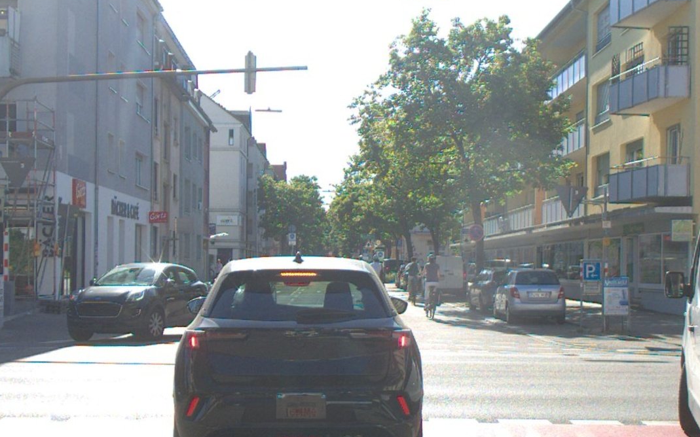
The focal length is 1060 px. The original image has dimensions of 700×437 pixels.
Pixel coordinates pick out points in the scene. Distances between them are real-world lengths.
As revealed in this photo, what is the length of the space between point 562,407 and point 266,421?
206 inches

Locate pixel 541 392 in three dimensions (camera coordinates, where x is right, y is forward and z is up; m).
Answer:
(2.23, 12.29, -1.94)

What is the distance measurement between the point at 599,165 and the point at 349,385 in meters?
37.5

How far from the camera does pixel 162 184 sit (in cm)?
5037

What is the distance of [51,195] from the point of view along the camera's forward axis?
1199 inches

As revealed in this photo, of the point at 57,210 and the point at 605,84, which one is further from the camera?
the point at 605,84

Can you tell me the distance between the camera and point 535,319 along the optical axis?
1217 inches

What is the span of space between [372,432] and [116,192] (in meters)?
33.4

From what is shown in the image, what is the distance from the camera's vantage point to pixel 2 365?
14941 millimetres

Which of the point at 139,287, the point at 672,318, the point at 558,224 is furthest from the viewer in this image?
the point at 558,224

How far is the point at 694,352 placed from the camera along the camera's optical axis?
367 inches

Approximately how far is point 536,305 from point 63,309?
13088 mm

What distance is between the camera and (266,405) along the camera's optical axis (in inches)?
262

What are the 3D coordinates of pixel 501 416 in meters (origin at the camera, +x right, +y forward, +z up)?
(1.51, 10.48, -1.88)

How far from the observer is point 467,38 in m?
41.4

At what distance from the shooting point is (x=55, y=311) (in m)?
29.1

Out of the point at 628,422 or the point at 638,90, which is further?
the point at 638,90

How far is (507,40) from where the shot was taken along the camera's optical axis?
42.0 metres

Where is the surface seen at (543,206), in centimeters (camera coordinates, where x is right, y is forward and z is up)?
(1000, 5497, 58)

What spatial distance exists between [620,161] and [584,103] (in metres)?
11.2

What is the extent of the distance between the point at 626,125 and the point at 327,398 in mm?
32906

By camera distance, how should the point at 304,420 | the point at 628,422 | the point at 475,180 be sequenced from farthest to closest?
the point at 475,180
the point at 628,422
the point at 304,420

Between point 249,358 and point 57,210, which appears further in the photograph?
point 57,210
